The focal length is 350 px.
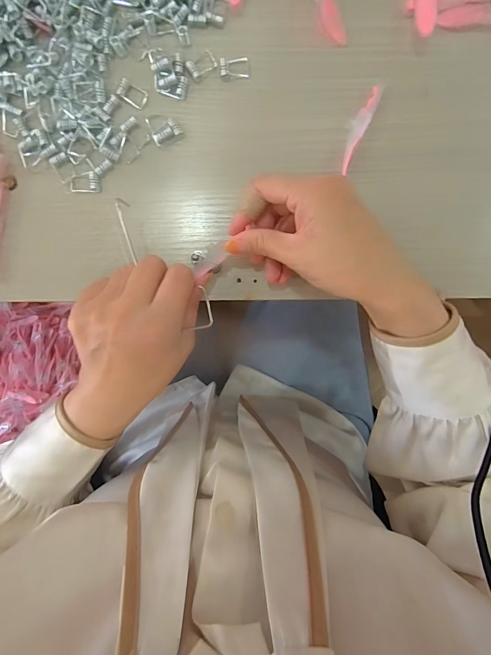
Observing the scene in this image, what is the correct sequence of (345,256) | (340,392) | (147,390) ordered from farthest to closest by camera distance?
1. (340,392)
2. (147,390)
3. (345,256)

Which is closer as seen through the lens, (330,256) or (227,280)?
(330,256)

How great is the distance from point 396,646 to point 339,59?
386 mm

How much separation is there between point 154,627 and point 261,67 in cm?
37.0

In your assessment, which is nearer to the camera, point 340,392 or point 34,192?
point 34,192

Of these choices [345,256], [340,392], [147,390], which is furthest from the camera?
[340,392]

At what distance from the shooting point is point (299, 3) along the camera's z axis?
0.905 ft

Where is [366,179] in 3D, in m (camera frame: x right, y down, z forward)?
(0.099, -0.121, 0.288)

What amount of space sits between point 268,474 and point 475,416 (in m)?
0.157

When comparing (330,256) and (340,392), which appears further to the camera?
(340,392)

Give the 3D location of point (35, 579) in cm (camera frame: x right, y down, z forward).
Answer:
(-11.4, 13.7, 19.4)

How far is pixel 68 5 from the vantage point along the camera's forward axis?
0.844 ft

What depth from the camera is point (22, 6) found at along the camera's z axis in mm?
253

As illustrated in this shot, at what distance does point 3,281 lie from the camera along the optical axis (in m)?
0.284

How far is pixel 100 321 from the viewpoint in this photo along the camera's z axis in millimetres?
233

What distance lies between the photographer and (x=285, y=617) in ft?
0.587

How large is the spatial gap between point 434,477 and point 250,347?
0.285 metres

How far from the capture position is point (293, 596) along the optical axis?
7.40 inches

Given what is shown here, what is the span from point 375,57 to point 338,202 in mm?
158

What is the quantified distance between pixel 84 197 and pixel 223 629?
29.7 centimetres

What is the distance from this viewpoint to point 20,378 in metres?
0.728

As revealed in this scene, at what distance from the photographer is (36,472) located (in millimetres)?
275

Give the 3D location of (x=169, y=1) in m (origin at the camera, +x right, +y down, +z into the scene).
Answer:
(-0.058, -0.249, 0.264)
